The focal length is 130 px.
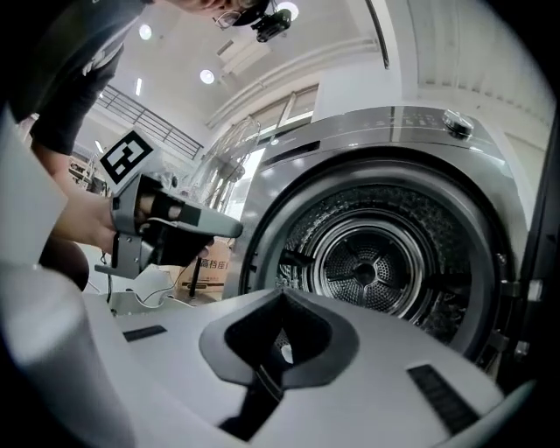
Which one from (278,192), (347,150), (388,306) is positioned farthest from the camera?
(388,306)

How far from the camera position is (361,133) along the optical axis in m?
0.193

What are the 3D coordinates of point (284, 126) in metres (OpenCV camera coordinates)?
(0.056, -1.802, 2.157)

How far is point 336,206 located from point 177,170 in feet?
17.150

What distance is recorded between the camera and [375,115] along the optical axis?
0.609ft

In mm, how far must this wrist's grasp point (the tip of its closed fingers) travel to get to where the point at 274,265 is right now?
181

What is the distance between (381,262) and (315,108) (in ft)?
6.854

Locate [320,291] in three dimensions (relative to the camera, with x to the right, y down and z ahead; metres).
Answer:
(0.189, 0.338, 0.585)

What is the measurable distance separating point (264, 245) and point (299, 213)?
9.6 cm

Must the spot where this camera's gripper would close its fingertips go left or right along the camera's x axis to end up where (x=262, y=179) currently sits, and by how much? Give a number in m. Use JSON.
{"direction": "left", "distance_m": 0.043}

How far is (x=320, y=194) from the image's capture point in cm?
23.0

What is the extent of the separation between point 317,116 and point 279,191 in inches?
72.14

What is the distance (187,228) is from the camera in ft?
0.396

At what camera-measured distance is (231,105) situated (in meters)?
3.378

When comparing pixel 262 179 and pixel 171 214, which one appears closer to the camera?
pixel 171 214

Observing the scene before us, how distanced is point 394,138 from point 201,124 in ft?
19.855

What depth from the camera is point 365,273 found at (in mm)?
509

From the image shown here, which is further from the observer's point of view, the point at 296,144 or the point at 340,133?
the point at 296,144

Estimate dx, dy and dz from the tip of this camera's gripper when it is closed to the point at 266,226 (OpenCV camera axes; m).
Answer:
(-0.026, -0.045, 0.173)

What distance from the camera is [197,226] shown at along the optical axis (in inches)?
4.99

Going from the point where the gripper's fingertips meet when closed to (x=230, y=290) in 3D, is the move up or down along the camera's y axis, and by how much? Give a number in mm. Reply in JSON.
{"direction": "down", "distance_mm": 105}

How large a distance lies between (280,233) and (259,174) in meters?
0.178

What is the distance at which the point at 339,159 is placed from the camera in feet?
0.695

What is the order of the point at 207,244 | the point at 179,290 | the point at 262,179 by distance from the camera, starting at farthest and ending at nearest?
the point at 179,290, the point at 262,179, the point at 207,244

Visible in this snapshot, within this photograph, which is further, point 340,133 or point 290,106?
point 290,106

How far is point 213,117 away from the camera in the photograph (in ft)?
12.645

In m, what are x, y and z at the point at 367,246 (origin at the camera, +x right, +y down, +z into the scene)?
(0.391, 0.110, 0.541)
